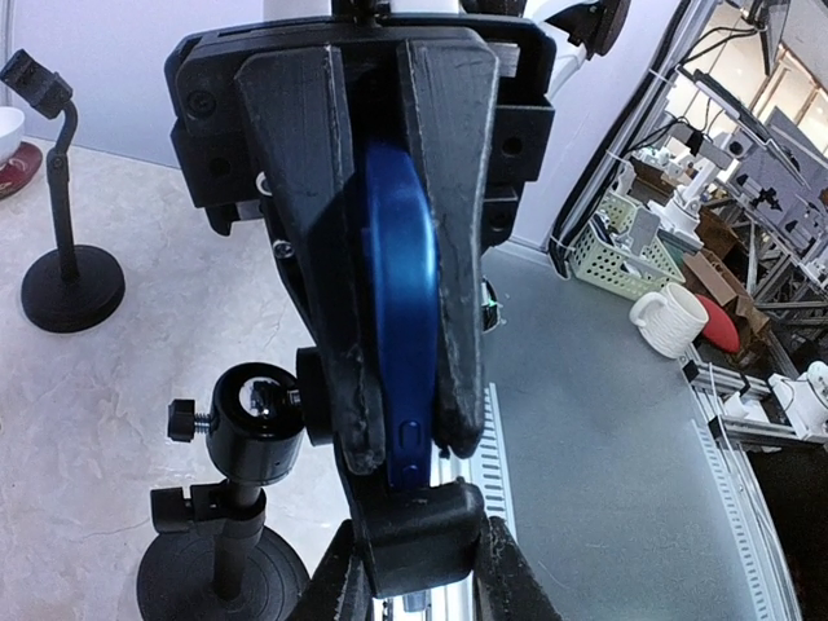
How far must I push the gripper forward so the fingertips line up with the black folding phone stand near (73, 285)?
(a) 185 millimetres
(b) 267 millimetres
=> b
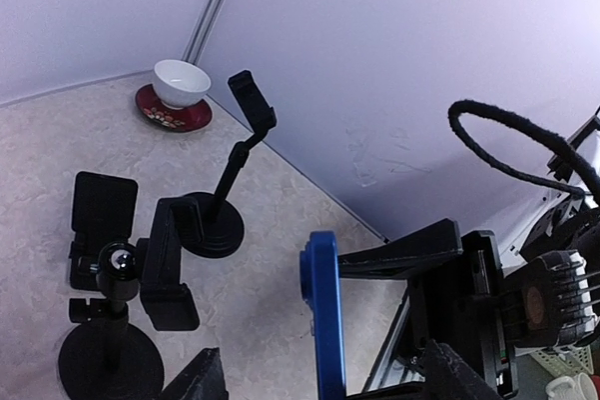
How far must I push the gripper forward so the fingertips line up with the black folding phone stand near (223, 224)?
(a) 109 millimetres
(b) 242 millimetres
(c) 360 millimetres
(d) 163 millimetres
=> c
